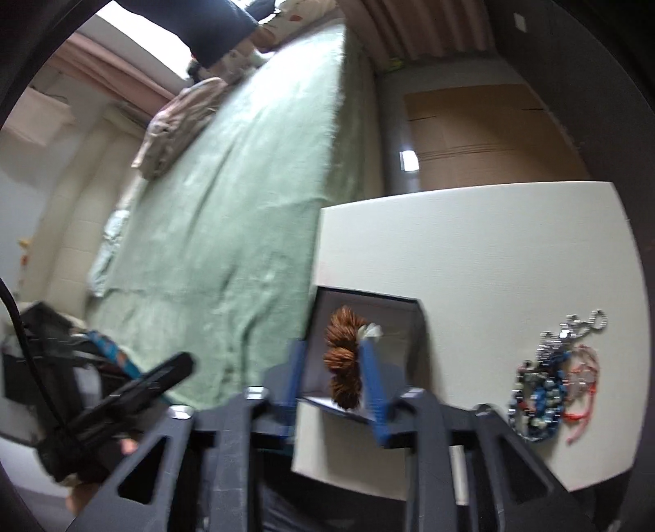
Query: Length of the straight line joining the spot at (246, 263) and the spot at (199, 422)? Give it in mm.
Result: 356 mm
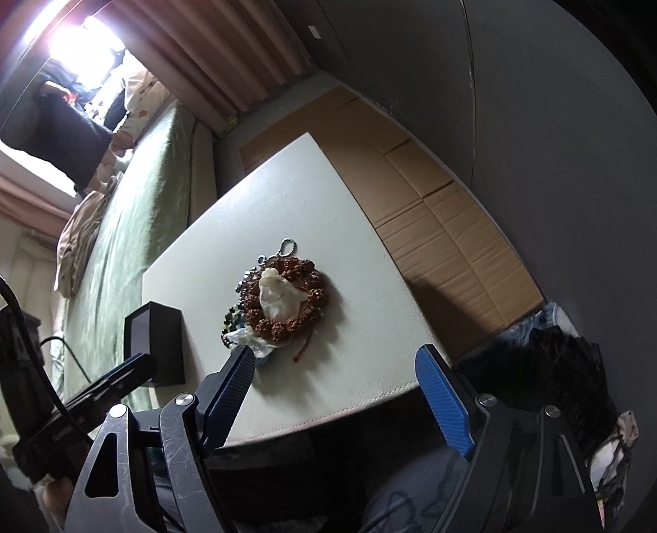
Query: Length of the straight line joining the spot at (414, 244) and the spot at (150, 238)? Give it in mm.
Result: 713 mm
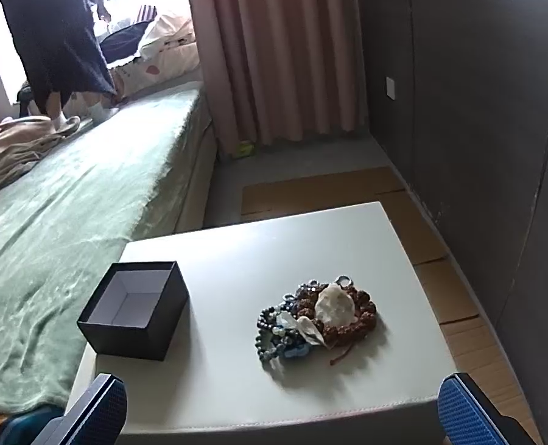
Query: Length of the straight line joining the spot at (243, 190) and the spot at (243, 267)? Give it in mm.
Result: 1166 mm
